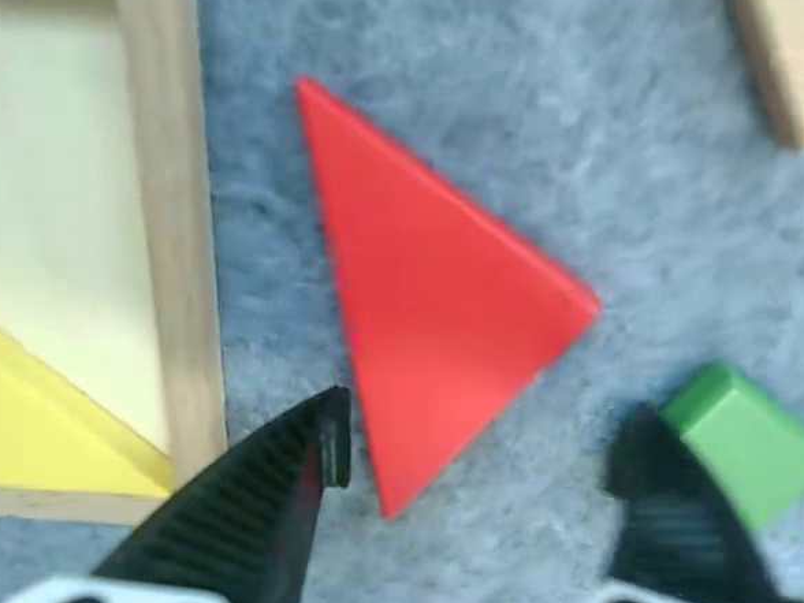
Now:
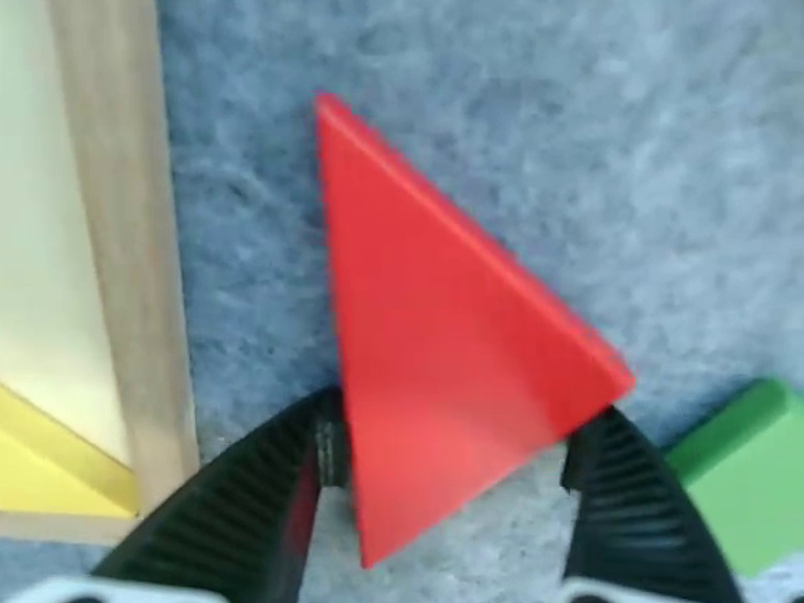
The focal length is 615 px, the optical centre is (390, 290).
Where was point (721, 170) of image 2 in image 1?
[650, 180]
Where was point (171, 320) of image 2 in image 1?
[208, 316]
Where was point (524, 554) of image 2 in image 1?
[520, 541]
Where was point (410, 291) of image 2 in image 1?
[401, 285]
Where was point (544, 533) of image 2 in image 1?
[536, 520]
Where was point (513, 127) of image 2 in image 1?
[478, 151]
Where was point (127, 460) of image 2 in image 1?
[166, 448]
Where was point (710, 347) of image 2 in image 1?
[664, 337]
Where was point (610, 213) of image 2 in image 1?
[563, 219]
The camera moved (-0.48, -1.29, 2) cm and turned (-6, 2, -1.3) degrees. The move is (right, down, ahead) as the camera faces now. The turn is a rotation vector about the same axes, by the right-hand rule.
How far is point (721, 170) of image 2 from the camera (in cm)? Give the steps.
In image 1: (650, 180)
Lens distortion: small
Corrected for the turn = (650, 180) rotated by (6, -2, 1.3) degrees = (634, 120)
Shift in x = 634 - 721 = -87 px
Pixels from centre = 634 - 390 = 244 px
Depth = (focal length * move right - pixels from centre * move ahead) / shift = (615 * (-0.48) - 244 * 2) / (-87) = (-295.2 - 488) / (-87) = -783.2 / (-87) = 9.0 cm
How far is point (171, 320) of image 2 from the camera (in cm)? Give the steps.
In image 1: (208, 316)
Lens distortion: small
Corrected for the turn = (208, 316) rotated by (6, -2, 1.3) degrees = (184, 247)
Shift in y = 247 - 320 = -73 px
Pixels from centre = 247 - 290 = -43 px
Depth = (focal length * move down - pixels from centre * move ahead) / shift = (615 * (-1.29) - (-43) * 2) / (-73) = (-793.35 - (-86)) / (-73) = -707.35 / (-73) = 9.7 cm
